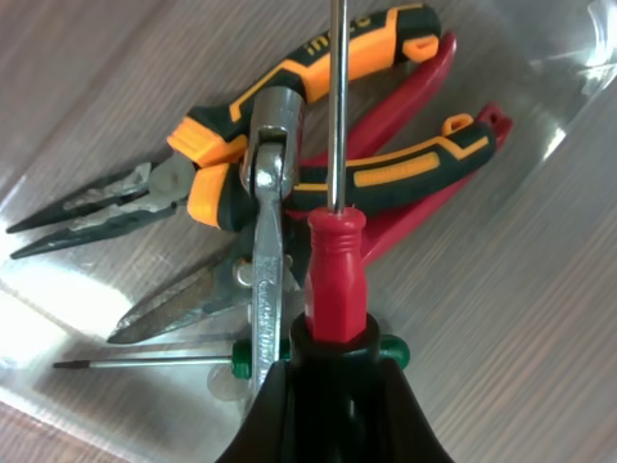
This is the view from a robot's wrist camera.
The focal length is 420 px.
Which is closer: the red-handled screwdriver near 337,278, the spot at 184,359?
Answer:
the red-handled screwdriver near 337,278
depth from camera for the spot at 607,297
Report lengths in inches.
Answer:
8.3 inches
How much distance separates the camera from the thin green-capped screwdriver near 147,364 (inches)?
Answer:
6.8 inches
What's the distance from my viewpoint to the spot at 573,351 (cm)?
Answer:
21.4 centimeters
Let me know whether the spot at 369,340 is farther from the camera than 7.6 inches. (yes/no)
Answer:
no
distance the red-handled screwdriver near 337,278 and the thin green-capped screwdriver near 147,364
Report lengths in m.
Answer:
0.127 meters
